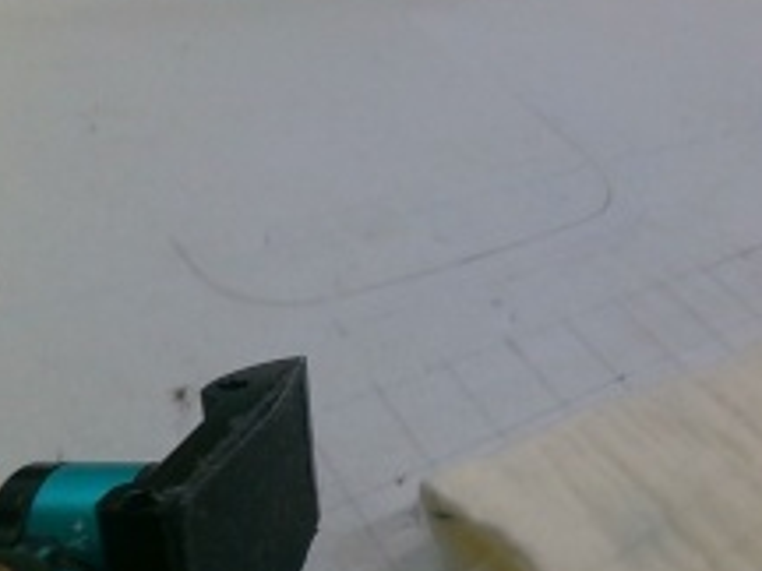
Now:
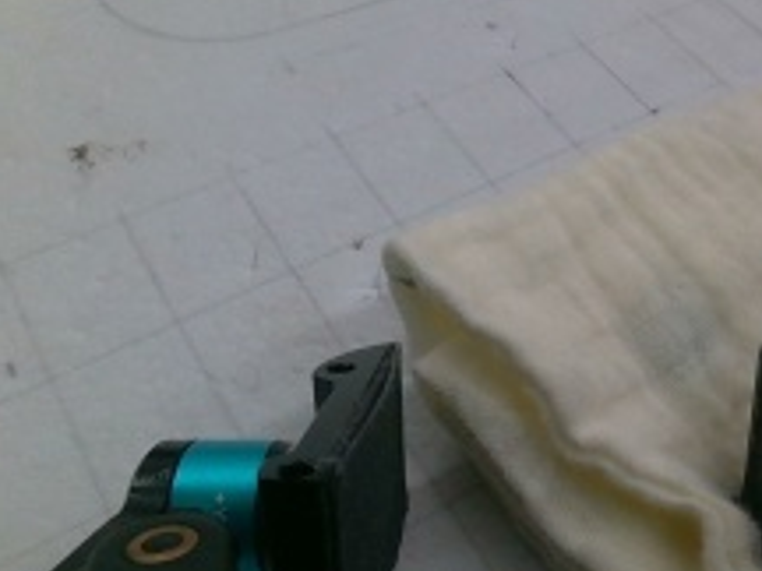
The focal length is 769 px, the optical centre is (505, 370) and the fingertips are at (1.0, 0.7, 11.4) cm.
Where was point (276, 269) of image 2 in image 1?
[338, 499]
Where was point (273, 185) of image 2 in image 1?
[332, 428]
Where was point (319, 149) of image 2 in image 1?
[367, 400]
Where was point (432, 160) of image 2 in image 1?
[454, 412]
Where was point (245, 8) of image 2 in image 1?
[305, 278]
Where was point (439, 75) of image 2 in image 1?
[457, 342]
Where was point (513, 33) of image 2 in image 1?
[512, 309]
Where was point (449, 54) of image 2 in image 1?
[464, 324]
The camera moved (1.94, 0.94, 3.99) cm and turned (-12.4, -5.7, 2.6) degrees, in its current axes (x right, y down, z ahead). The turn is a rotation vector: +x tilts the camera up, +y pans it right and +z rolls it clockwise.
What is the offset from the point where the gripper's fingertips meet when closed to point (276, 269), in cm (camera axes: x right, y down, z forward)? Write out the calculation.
In image 1: (338, 499)
Lens distortion: small
Without the rotation = (338, 499) rotated by (12.4, 5.7, -2.6) degrees = (421, 336)
Parallax in x = 421 - 276 = 145 px
Pixels from centre = 421 - 505 = -84 px
Depth = (focal length * move right - pixels from centre * move ahead) / parallax = (769 * 1.94 - (-84) * 3.99) / 145 = (1491.86 - (-335.16)) / 145 = 1827.02 / 145 = 12.6 cm
Right of the camera = (x - centre x) * depth / focal length = (276 - 505) * 12.6 / 769 = -3.8 cm
Down from the camera = (y - centre y) * depth / focal length = (269 - 370) * 12.6 / 769 = -1.7 cm
Offset = (right, down, depth) - fingertips = (-3.8, -1.7, 12.6) - (1.0, 0.7, 11.4) = (-4.8, -2.4, 1.2) cm
Would closing now pinch that exact spot? no
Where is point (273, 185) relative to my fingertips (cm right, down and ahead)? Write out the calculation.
In image 1: (332, 428)
Lens distortion: small
Without the rotation = (332, 428) rotated by (12.4, 5.7, -2.6) degrees = (409, 267)
Parallax in x = 409 - 273 = 136 px
Pixels from centre = 409 - 505 = -96 px
Depth = (focal length * move right - pixels from centre * move ahead) / parallax = (769 * 1.94 - (-96) * 3.99) / 136 = (1491.86 - (-383.04)) / 136 = 1874.9 / 136 = 13.8 cm
Right of the camera = (x - centre x) * depth / focal length = (273 - 505) * 13.8 / 769 = -4.2 cm
Down from the camera = (y - centre y) * depth / focal length = (185 - 370) * 13.8 / 769 = -3.3 cm
Offset = (right, down, depth) - fingertips = (-4.2, -3.3, 13.8) - (1.0, 0.7, 11.4) = (-5.2, -4.0, 2.4) cm
Would closing now pinch that exact spot? no
